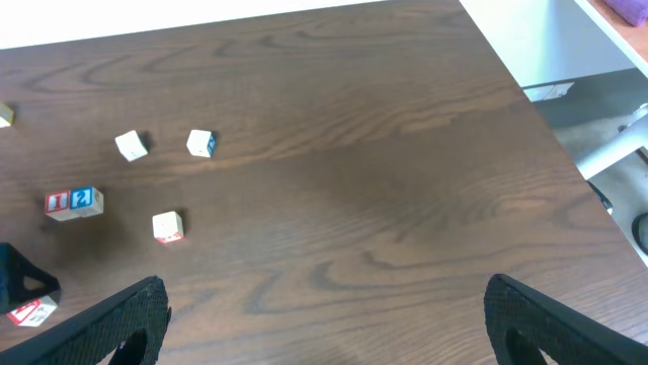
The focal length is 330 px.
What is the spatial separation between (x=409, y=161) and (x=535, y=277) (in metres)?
0.24

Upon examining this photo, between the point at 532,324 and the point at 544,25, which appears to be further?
the point at 544,25

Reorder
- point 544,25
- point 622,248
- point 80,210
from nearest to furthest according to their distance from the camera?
point 80,210 < point 622,248 < point 544,25

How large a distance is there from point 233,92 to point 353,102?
0.710 feet

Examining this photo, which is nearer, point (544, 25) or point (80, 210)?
point (80, 210)

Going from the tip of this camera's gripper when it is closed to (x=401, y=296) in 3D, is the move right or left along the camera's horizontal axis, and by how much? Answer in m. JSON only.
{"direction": "right", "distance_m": 0.109}

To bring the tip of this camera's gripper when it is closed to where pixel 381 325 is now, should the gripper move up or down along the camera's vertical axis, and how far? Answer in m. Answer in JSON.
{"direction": "down", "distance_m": 0.154}

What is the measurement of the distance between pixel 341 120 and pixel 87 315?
52.5cm

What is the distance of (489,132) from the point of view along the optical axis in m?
0.58

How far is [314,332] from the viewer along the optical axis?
41.8 cm

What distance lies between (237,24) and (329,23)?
0.623ft

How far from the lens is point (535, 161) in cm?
55.5

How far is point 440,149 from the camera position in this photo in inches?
21.87

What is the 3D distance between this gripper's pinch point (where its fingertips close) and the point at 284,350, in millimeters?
361

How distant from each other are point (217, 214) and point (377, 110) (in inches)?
12.77

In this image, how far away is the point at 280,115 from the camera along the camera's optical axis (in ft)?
1.87

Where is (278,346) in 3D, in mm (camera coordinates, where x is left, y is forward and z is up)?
(53, 409, -207)

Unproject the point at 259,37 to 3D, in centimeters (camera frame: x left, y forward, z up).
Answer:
(12.3, 65.6, 28.8)

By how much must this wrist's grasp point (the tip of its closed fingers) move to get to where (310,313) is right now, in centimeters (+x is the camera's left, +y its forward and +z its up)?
(1.4, 33.3, -13.9)

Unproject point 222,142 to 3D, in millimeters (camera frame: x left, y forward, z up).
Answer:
(162, 539, 63)

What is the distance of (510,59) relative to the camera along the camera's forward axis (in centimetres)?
107.8

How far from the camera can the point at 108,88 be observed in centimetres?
57.7

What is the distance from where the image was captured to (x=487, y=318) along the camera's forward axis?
92 millimetres

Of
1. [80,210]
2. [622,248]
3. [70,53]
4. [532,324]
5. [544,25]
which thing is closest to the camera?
[532,324]

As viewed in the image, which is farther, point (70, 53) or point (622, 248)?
point (70, 53)

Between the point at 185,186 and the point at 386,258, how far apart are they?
31.8 cm

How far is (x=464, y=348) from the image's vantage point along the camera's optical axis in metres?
0.42
